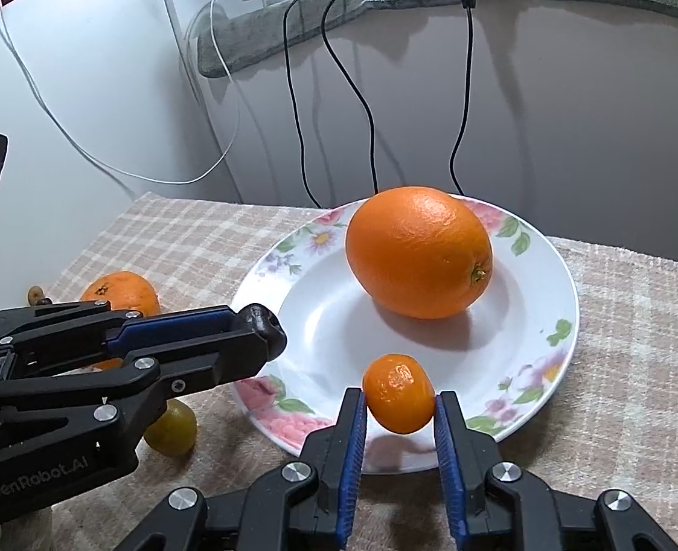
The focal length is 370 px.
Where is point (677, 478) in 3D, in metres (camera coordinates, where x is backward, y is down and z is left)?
(-0.092, 0.088, -0.145)

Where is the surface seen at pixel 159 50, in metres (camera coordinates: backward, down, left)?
(-0.460, -0.357, 0.297)

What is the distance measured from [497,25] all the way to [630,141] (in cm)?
18.0

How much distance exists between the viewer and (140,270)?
0.34m

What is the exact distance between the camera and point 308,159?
1.761 feet

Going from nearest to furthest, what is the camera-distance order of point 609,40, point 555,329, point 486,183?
point 555,329, point 609,40, point 486,183

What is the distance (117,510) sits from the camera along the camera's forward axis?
15.3 centimetres

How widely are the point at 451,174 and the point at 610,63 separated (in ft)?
0.78

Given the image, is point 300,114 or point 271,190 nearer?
point 300,114

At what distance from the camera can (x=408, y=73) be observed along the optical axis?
14.59 inches

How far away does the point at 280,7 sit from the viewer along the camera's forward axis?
0.38 meters

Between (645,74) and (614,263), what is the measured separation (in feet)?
0.71

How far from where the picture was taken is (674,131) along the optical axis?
9.25 inches

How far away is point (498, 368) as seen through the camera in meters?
0.15

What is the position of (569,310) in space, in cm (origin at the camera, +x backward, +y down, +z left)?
(-14.2, 1.4, -10.2)

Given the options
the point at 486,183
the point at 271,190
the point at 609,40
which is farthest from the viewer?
the point at 271,190

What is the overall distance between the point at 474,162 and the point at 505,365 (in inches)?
12.63

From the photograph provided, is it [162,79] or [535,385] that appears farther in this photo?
[162,79]

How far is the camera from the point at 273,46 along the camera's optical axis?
1.370 ft

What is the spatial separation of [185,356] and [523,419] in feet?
0.40

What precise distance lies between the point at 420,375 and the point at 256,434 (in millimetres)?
104

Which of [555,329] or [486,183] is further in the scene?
[486,183]

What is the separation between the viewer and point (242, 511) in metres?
0.06
